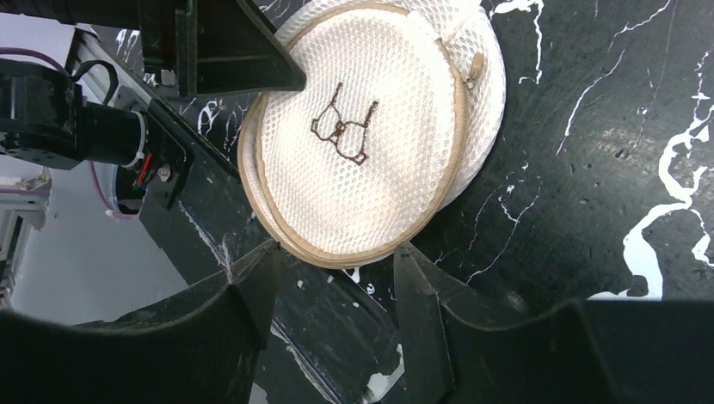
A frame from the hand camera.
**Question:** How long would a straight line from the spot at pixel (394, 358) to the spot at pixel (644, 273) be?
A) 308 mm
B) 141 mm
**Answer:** B) 141 mm

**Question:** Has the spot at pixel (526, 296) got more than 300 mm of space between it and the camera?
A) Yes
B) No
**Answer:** B) No

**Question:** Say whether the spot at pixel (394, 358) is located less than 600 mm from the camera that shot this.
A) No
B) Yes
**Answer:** B) Yes

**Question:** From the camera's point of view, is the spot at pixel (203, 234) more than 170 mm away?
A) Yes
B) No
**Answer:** A) Yes

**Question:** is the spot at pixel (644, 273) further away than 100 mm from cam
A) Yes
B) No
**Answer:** A) Yes

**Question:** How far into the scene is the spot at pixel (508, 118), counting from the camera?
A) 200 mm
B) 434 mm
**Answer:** A) 200 mm

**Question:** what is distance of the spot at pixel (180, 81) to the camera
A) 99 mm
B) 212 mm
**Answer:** B) 212 mm

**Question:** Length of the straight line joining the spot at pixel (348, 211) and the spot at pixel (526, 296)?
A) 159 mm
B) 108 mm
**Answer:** B) 108 mm

